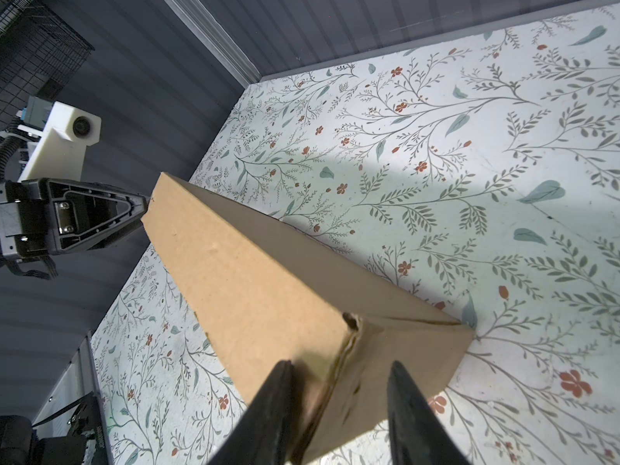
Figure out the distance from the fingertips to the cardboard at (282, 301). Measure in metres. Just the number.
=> 0.034
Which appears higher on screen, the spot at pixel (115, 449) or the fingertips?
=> the fingertips
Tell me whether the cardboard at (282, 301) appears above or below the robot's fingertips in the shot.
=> above
